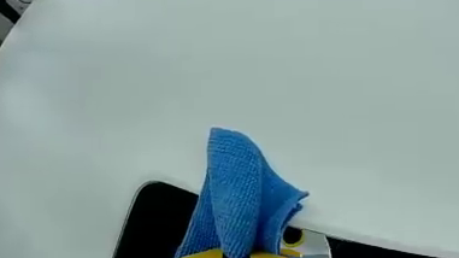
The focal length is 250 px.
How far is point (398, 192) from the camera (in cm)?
12.1
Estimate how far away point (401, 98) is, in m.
0.141
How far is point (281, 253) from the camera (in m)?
0.117
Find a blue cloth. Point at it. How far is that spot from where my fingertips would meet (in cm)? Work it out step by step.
Where the fingertips would meet: pixel (244, 241), depth ≈ 12.8 cm
Blue cloth: pixel (247, 205), depth ≈ 10.9 cm
Forward = object depth − fingertip depth = 10.9 − 12.8 = -1.9 cm
Right of the fingertips ≈ -0.1 cm
Down from the fingertips ≈ -2.6 cm
Total distance = √(forward² + right² + down²) = √((-1.9)² + (-0.1)² + (-2.6)²) = 3.2 cm
